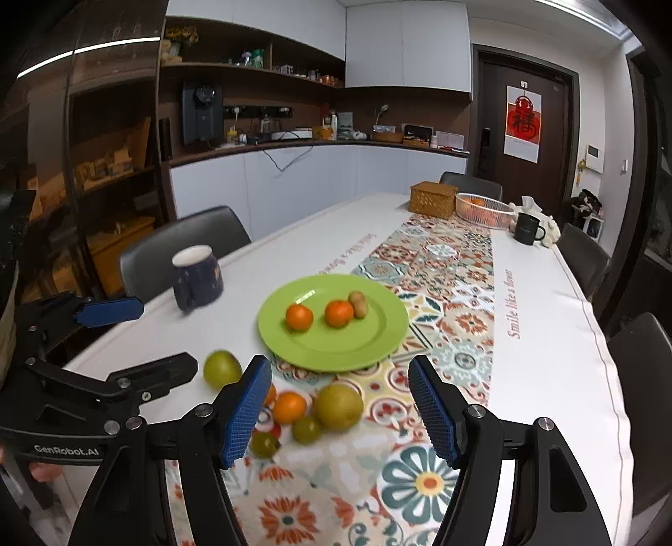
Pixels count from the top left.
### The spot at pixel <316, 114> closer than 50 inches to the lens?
No.

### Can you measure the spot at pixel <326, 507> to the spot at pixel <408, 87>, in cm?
223.2 centimeters.

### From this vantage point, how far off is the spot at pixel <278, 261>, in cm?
55.6 centimeters.

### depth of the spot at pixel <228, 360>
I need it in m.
0.262 meters.

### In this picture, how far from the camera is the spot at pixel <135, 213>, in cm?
105.2 centimeters.

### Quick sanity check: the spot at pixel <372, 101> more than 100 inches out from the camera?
No.

